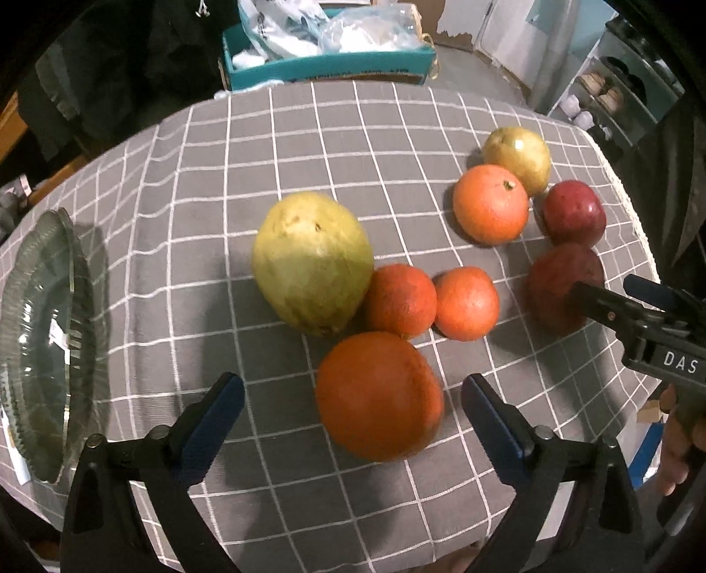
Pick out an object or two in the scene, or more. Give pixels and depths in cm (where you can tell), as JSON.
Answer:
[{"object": "glass bowl", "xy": [44, 335]}, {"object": "green-yellow pear", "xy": [313, 260], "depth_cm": 11.3}, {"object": "big orange", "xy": [379, 397], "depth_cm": 10.0}]

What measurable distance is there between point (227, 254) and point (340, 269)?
90 mm

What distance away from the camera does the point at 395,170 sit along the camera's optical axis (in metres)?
0.207

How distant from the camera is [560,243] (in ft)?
0.649

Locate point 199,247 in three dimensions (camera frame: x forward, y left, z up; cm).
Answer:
(15.6, 9.9, 3.3)

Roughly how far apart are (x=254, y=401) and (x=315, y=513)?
0.252ft

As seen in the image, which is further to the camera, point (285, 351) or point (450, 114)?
point (450, 114)

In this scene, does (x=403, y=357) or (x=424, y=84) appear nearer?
(x=403, y=357)

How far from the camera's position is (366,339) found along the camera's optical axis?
0.393 ft

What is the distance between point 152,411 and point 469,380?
6.66 inches

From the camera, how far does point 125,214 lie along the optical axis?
0.511ft

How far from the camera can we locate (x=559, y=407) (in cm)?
15.1

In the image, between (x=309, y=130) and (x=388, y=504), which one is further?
(x=309, y=130)

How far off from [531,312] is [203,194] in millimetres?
270

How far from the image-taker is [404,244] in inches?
7.45

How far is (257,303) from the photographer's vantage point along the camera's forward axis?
158 millimetres

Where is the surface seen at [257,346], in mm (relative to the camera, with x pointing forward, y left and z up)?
(151, 55, -29)

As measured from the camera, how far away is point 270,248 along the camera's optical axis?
0.118 metres
